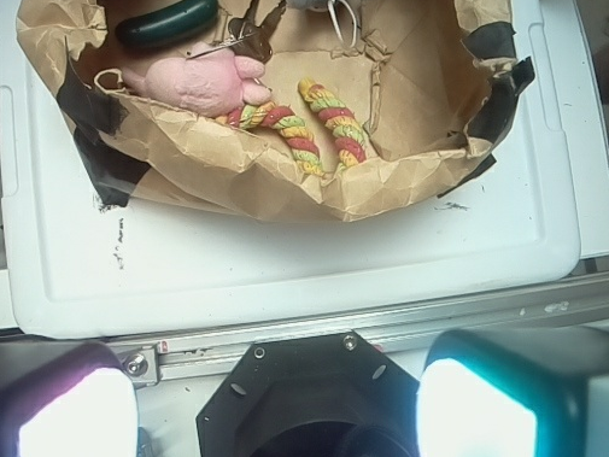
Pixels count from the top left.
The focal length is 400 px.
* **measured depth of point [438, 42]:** 29.5 cm
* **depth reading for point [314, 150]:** 27.7 cm
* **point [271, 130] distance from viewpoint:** 28.3 cm
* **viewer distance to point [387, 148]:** 30.0 cm
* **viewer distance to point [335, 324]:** 29.9 cm
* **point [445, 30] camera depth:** 28.6 cm
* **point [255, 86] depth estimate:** 27.0 cm
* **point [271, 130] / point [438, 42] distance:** 13.9 cm
